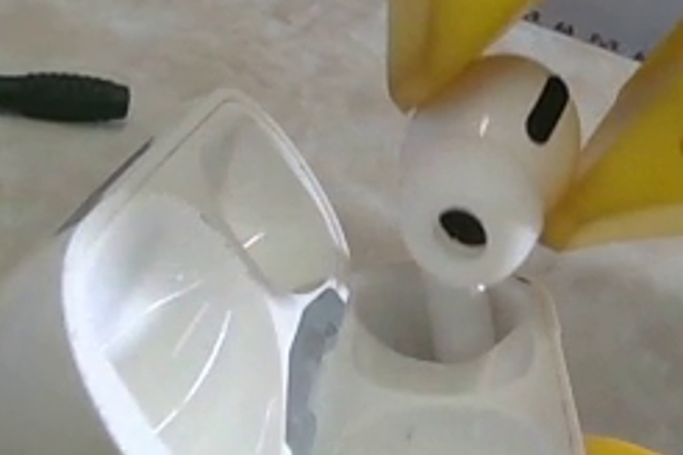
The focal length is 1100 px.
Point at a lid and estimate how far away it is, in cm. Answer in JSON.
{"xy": [145, 359], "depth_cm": 6.4}
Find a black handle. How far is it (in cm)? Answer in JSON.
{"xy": [45, 95], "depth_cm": 46.4}
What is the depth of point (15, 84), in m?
0.462
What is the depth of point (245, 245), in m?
0.088
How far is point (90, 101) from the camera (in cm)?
46.9
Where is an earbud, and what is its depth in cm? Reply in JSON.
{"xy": [490, 151], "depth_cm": 8.9}
